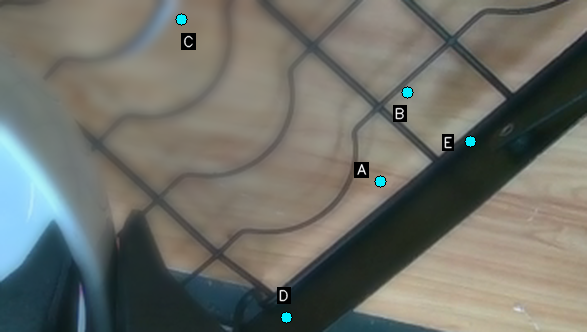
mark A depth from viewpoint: 325 mm
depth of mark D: 303 mm
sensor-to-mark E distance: 295 mm
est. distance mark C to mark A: 111 mm
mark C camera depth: 303 mm
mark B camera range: 315 mm
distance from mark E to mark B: 36 mm
